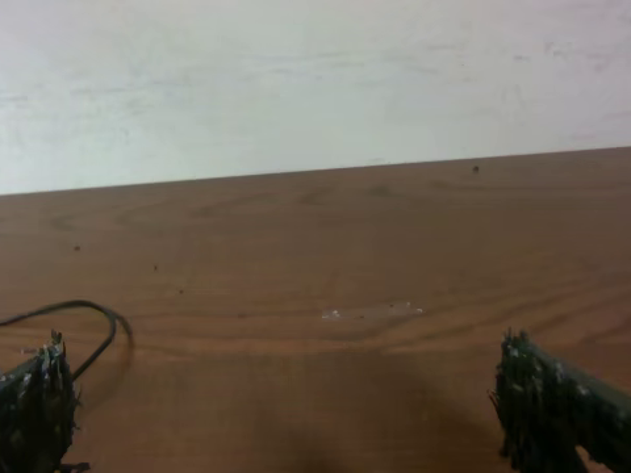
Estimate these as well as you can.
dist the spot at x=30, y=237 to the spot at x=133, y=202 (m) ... 0.131
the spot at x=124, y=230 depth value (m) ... 0.496
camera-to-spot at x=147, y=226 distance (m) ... 0.501
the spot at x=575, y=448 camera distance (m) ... 0.073
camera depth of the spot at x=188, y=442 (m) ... 0.263
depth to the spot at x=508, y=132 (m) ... 0.595
